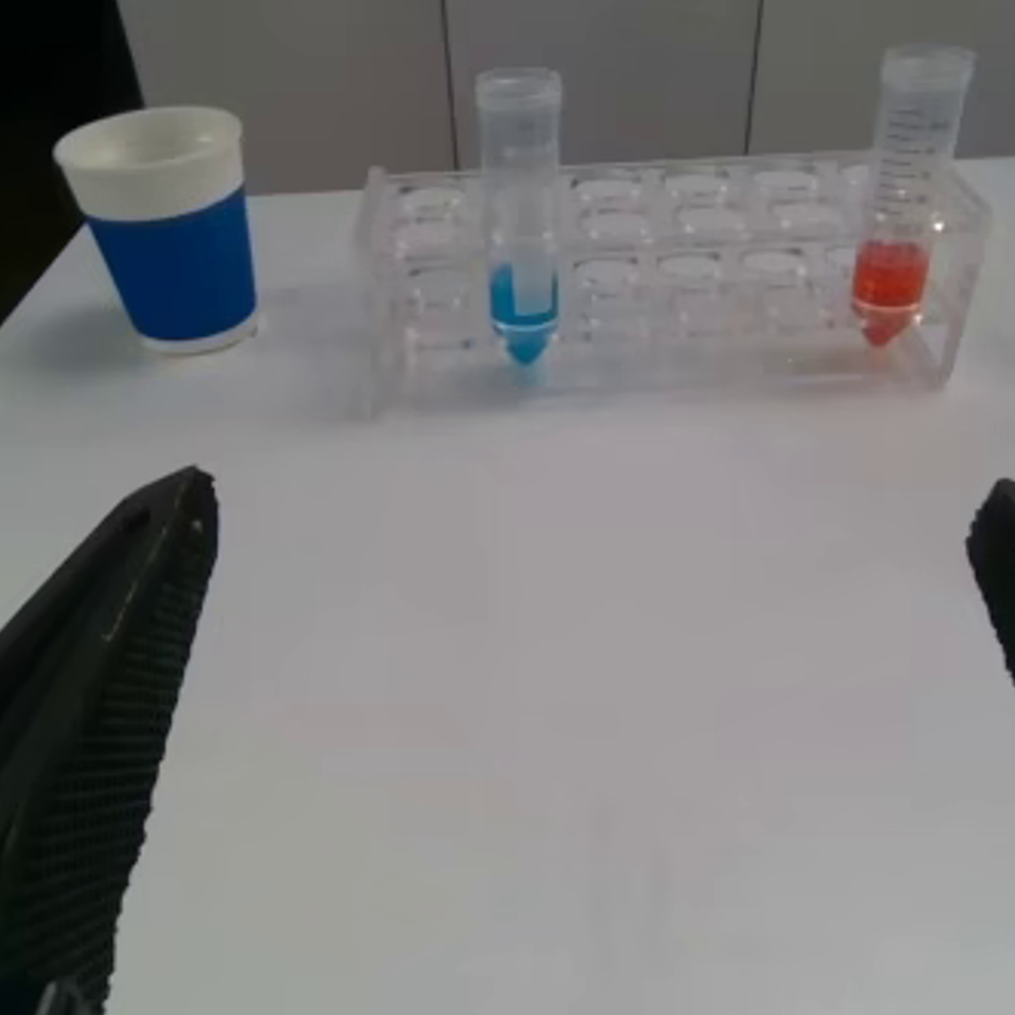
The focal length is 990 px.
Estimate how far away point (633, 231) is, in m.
0.393
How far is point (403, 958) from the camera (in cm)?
23.5
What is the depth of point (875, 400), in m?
0.403
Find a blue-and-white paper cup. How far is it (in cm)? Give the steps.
Location: (182, 271)
Edge pixels: (146, 112), (167, 350)
Size in the image = √((167 - 146)² + (350 - 112)²) = 239 px
Real size ≈ 10.6 cm
Depth = focal length · real size / size in the image = 990 · 10.6 / 239 = 43.9 cm
